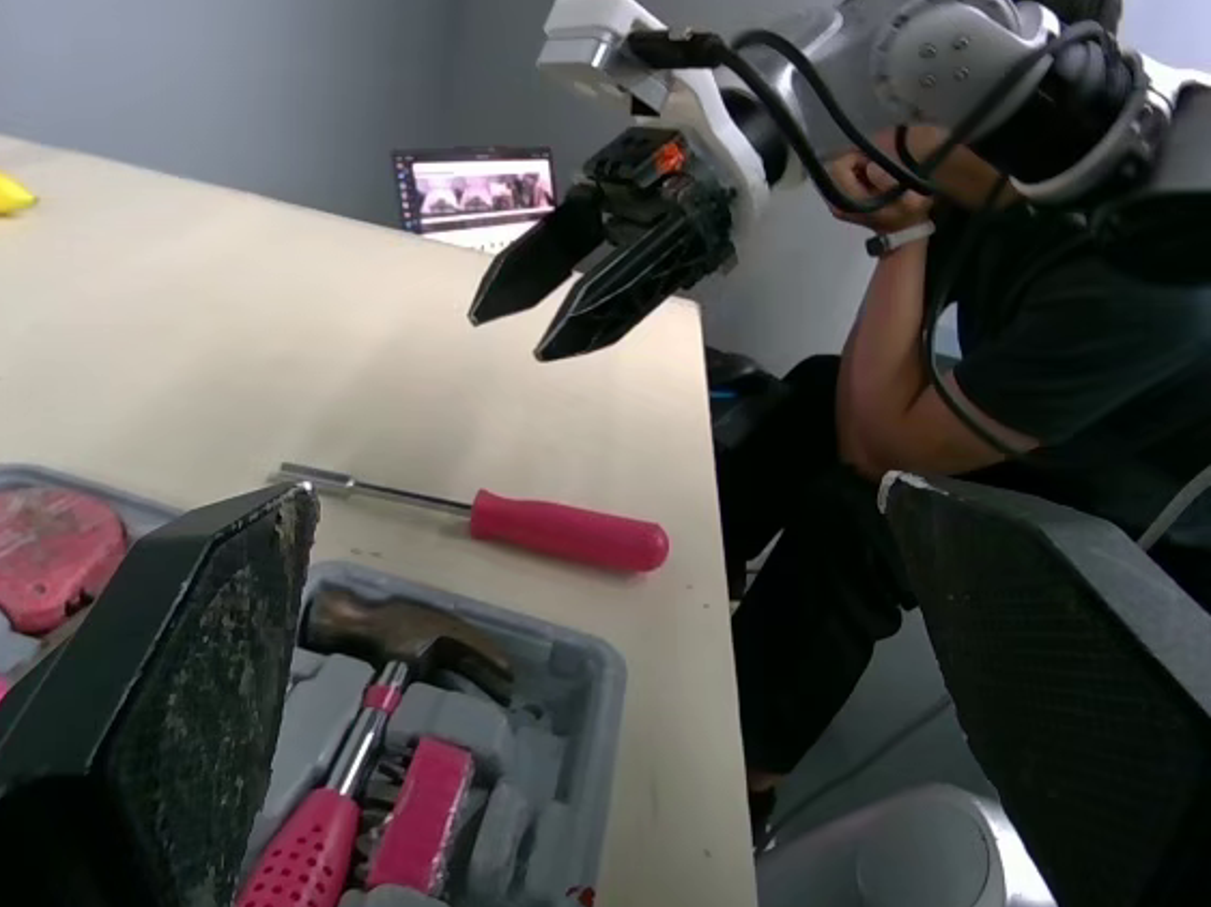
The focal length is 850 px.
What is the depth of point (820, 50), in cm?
33.7
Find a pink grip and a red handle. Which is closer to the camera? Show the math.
Pink grip: at (291, 897), depth ≈ 19.6 cm
Red handle: at (596, 538), depth ≈ 35.9 cm
Depths: 19.6 < 35.9
Answer: pink grip
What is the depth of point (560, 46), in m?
0.29
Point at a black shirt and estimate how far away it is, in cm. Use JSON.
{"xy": [1055, 327], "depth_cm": 76.7}
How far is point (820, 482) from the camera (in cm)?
95.4
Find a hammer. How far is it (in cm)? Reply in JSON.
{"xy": [416, 639], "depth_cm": 27.6}
